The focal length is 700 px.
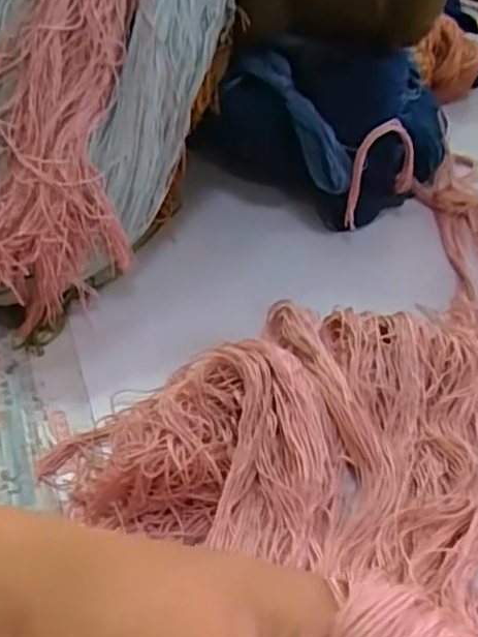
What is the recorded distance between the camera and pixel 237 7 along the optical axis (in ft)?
1.647

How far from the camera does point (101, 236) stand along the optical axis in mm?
460

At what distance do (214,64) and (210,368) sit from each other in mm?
238

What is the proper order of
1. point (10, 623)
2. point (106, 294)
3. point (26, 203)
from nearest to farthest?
point (10, 623) < point (26, 203) < point (106, 294)

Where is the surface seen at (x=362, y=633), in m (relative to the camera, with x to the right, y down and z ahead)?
(0.027, 0.068, 0.147)

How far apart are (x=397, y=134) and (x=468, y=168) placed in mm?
109

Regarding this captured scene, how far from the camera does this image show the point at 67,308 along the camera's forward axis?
48.3cm

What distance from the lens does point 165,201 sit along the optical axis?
1.706 feet

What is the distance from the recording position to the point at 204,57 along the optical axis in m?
0.490

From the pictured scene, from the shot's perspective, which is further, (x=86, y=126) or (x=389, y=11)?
(x=389, y=11)

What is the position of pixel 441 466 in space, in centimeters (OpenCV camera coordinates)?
(11.2, 8.3, 38.8)

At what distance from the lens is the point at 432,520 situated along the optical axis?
359 millimetres

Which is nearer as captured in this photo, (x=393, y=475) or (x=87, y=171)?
(x=393, y=475)

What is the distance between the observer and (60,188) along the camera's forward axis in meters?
0.435

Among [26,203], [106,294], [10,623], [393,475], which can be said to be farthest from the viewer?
[106,294]

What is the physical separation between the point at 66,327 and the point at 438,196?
301mm

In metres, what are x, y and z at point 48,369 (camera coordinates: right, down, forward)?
(-0.125, 0.034, 0.451)

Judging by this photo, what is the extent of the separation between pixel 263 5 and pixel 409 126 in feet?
0.446

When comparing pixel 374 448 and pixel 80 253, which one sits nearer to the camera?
pixel 374 448

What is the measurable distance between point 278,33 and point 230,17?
0.119 feet

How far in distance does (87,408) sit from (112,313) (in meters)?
0.083

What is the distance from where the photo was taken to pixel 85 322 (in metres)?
0.481

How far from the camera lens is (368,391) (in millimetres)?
409
